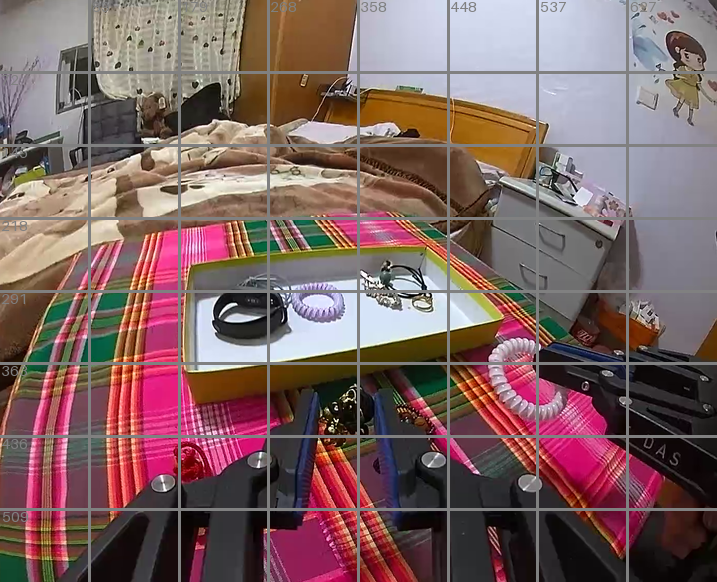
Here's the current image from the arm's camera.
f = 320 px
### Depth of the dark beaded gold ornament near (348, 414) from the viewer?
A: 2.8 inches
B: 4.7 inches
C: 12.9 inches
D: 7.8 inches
B

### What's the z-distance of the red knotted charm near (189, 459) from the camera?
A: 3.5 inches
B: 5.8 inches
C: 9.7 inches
B

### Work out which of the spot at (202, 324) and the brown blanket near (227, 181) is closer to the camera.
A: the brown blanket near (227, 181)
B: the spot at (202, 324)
B

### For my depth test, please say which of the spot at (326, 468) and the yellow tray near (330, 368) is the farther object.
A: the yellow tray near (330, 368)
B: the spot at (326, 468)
A

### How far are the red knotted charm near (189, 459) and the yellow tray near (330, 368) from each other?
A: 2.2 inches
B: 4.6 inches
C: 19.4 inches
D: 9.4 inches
B

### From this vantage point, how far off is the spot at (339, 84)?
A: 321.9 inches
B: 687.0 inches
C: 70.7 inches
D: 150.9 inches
C

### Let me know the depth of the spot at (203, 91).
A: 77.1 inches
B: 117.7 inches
A

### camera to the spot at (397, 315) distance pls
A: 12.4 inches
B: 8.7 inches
A

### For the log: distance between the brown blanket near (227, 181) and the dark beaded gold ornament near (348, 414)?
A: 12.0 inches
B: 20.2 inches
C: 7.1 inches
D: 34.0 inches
D

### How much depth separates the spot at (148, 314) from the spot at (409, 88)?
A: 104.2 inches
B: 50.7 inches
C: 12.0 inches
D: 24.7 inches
B

